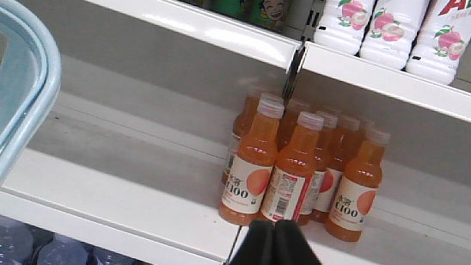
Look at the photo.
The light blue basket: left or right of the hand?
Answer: Left
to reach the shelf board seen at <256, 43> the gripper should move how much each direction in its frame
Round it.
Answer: Left by 2 cm, up by 1 cm, forward by 39 cm
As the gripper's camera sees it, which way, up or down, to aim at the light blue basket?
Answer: Up
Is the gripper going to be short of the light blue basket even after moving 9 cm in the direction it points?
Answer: Yes
